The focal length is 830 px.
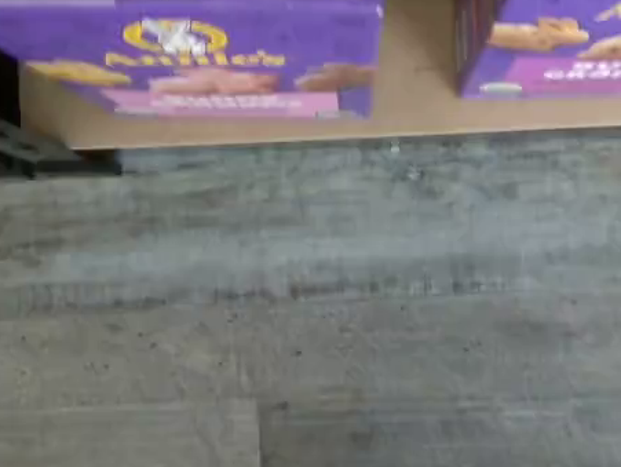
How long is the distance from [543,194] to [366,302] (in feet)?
0.411

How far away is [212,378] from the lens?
509mm

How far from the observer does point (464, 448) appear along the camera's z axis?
0.494 meters

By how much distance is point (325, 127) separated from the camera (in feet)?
1.456

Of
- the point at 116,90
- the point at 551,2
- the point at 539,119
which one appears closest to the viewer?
the point at 551,2

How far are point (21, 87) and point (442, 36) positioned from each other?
228 mm

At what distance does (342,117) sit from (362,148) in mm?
83

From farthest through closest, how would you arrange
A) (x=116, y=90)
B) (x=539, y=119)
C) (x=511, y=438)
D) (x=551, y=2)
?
(x=511, y=438)
(x=539, y=119)
(x=116, y=90)
(x=551, y=2)

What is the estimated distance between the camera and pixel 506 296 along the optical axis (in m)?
0.499

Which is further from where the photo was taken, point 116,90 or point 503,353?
point 503,353

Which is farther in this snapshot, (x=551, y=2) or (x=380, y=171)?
(x=380, y=171)

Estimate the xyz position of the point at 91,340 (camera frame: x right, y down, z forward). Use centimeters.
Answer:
(-13.5, 6.6, 51.7)

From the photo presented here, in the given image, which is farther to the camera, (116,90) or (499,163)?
(499,163)

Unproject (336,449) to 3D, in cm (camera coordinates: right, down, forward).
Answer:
(1.6, 13.0, 50.0)

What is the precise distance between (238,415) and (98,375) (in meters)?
0.091

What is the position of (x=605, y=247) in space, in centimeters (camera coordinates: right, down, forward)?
(17.7, 0.8, 49.7)

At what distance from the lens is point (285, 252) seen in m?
0.512

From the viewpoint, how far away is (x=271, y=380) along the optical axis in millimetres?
506

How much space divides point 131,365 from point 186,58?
0.867 ft

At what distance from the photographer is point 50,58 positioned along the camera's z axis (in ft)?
1.022

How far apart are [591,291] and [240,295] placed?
0.697 ft

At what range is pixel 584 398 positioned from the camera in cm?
49.1

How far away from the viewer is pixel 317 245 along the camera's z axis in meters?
0.510
